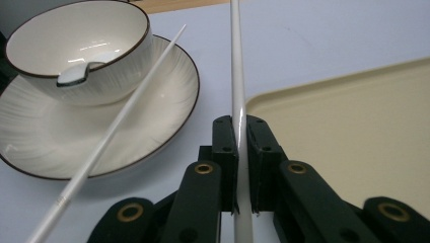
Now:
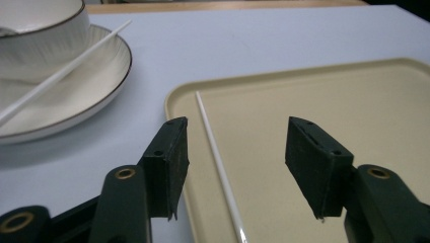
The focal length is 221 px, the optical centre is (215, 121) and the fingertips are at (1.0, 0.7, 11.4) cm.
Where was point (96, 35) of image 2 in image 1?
[154, 45]
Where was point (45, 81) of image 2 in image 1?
[123, 108]
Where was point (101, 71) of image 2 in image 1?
[164, 84]
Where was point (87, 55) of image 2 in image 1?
[155, 72]
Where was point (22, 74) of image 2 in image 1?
[100, 101]
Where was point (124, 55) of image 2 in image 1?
[186, 65]
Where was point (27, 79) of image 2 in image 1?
[104, 103]
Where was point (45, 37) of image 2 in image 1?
[121, 65]
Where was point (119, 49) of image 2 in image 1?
[179, 58]
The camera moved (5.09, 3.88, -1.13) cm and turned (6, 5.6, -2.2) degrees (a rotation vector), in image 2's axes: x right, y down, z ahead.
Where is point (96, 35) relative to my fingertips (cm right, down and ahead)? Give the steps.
Same point in image 1: (154, 45)
Lens distortion: small
Corrected for the turn = (154, 45) rotated by (-6, -5.6, 2.2) degrees = (135, 65)
Shift in x = 135 - 96 = 39 px
Pixels from centre = 135 - 215 = -80 px
Depth = (focal length * move right - pixels from centre * move ahead) / shift = (221 * 5.09 - (-80) * (-1.13)) / 39 = (1124.89 - 90.4) / 39 = 1034.49 / 39 = 26.5 cm
Right of the camera ~ -14.4 cm
Down from the camera ~ -10.4 cm
From the fingertips = (right, down, depth) - fingertips = (-14.4, -10.4, 26.5) - (1.0, 0.7, 11.4) = (-15.4, -11.1, 15.1) cm
Between the fingers? no
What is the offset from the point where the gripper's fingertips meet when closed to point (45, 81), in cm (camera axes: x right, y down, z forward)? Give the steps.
Same point in image 1: (123, 108)
Lens distortion: small
Corrected for the turn = (123, 108) rotated by (-6, -5.6, 2.2) degrees = (97, 127)
Shift in x = 97 - 45 = 52 px
Pixels from centre = 97 - 215 = -118 px
Depth = (focal length * move right - pixels from centre * move ahead) / shift = (221 * 5.09 - (-118) * (-1.13)) / 52 = (1124.89 - 133.34) / 52 = 991.55 / 52 = 19.1 cm
Right of the camera ~ -14.9 cm
Down from the camera ~ -3.5 cm
From the fingertips = (right, down, depth) - fingertips = (-14.9, -3.5, 19.1) - (1.0, 0.7, 11.4) = (-15.9, -4.2, 7.7) cm
Between the fingers? no
